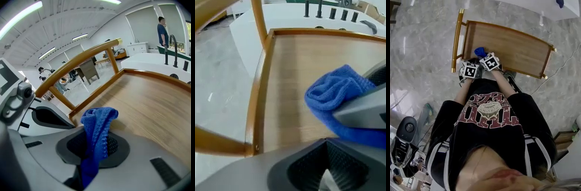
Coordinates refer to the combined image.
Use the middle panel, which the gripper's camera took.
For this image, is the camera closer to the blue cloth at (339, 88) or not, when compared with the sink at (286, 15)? Yes
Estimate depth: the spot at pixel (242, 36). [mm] 761 millimeters
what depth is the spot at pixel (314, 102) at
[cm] 11.1 centimeters
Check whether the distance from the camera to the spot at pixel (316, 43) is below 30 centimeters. Yes
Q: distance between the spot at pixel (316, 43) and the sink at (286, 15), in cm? 66.8 centimeters
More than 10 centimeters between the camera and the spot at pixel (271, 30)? Yes
